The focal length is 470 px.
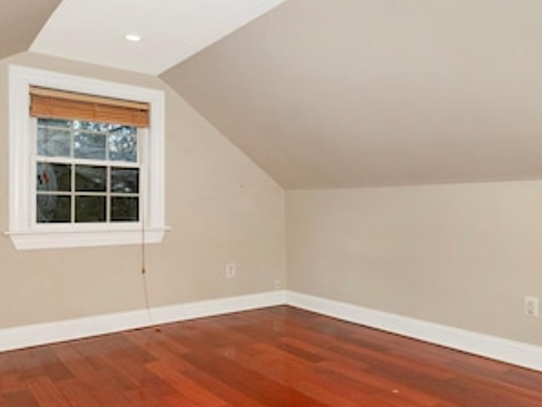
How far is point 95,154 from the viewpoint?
13.1 ft

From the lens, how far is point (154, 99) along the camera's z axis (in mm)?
4093

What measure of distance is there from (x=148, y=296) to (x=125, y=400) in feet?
5.11

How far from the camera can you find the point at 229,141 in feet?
14.7

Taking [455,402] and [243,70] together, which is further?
[243,70]

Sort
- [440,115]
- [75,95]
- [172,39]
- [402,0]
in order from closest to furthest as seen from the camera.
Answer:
[402,0], [440,115], [172,39], [75,95]

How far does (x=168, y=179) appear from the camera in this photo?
4.18 meters

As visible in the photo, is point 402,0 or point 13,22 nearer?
point 402,0

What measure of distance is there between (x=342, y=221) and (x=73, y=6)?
2.59 metres

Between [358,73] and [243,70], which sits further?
[243,70]

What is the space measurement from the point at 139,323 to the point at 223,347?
38.0 inches

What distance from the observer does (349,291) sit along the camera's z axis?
410 cm

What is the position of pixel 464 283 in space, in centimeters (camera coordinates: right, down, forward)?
(139, 57, 317)

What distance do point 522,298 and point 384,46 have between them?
1.81 metres

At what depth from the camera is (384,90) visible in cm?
272

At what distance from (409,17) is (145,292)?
304 centimetres

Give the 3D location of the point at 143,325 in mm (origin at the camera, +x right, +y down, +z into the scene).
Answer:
(-1009, 1008, 4048)

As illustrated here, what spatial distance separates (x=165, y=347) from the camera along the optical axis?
11.4 ft

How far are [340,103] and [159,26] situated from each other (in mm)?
1201

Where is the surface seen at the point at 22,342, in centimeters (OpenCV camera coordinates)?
(-170, 98, 358)

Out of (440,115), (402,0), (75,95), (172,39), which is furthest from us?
(75,95)

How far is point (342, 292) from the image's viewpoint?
13.7ft

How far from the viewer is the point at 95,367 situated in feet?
10.2
